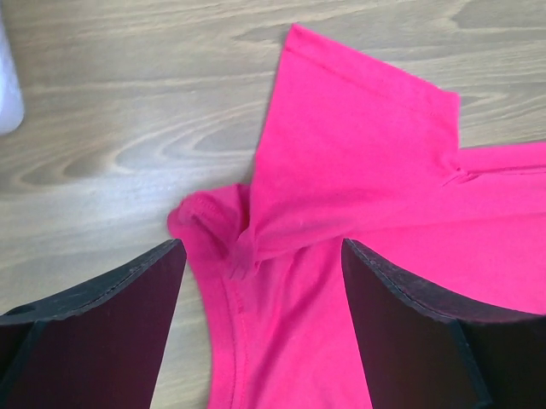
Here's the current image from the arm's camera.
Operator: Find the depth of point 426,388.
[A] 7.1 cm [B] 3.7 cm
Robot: [A]
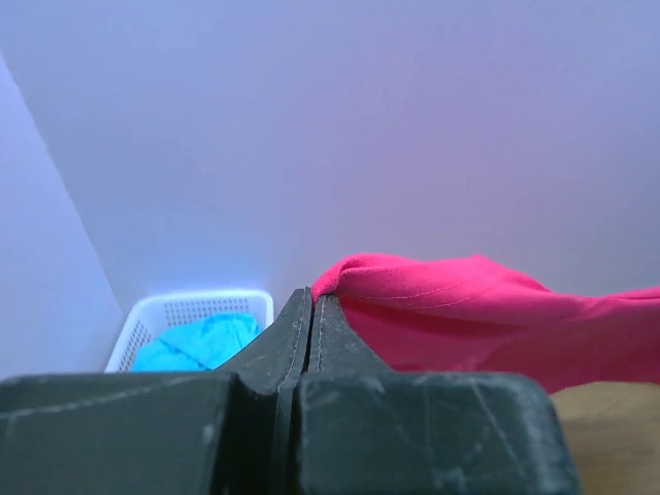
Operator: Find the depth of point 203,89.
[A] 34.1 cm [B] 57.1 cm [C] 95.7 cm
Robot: [B]
